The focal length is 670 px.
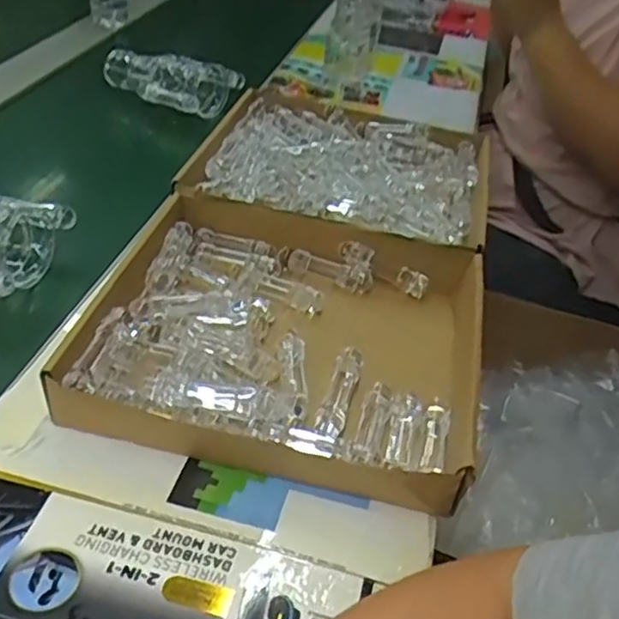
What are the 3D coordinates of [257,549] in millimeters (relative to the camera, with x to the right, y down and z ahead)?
(-34, 157, 440)

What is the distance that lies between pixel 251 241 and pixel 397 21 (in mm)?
1014

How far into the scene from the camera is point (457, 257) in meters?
0.644

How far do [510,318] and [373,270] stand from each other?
0.263 meters

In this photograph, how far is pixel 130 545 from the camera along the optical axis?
0.435 meters

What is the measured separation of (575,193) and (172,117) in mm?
574

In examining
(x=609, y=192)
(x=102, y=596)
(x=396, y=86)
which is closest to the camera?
(x=102, y=596)

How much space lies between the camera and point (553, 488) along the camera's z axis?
0.706 meters

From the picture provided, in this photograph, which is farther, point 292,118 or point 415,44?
point 415,44

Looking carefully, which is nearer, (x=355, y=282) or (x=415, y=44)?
(x=355, y=282)

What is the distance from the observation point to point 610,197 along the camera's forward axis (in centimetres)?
86.4

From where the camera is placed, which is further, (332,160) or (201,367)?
(332,160)

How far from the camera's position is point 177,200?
26.21 inches

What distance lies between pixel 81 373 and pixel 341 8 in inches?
31.84

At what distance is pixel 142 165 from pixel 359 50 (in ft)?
1.400

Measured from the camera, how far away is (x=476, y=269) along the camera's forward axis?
60.8 centimetres

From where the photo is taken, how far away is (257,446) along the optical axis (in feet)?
1.484

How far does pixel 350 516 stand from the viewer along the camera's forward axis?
47.4 cm

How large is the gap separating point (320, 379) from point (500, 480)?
0.840 feet

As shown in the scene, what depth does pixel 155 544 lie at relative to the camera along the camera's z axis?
0.438 meters

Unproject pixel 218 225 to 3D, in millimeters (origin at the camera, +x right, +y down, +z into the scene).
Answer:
(-94, -86, 689)

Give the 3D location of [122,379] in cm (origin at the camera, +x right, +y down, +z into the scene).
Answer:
(-14.6, 5.4, 52.2)

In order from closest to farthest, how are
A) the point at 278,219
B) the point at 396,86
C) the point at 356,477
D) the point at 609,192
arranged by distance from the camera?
1. the point at 356,477
2. the point at 278,219
3. the point at 609,192
4. the point at 396,86
